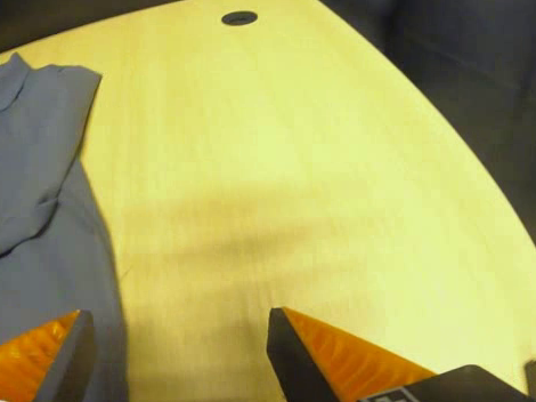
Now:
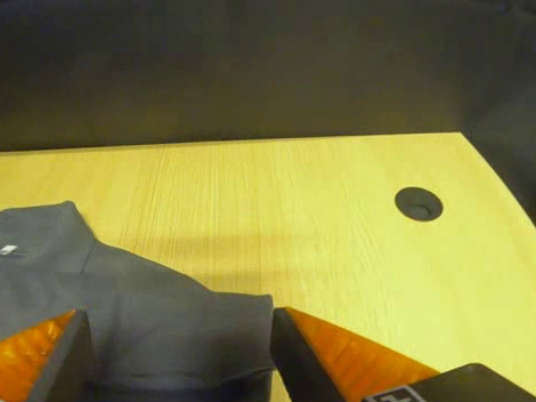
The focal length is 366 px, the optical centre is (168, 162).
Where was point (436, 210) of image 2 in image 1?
[252, 24]
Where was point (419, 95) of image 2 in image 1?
out of view
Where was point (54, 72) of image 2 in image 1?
out of view
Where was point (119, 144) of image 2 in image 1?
[40, 36]
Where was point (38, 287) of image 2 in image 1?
out of view
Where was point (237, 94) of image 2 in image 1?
out of view
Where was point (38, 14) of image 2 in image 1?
out of view
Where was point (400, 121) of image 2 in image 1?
out of view
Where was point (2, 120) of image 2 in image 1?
out of view
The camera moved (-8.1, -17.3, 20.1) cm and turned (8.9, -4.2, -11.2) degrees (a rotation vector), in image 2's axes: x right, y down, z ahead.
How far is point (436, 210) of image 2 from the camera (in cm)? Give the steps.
In image 1: (252, 24)
Lens distortion: too large to triangulate
Estimated depth ≈ 29.6 cm
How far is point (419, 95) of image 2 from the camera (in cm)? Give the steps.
In image 1: out of view, so can't triangulate
Estimated depth ≈ 33.8 cm
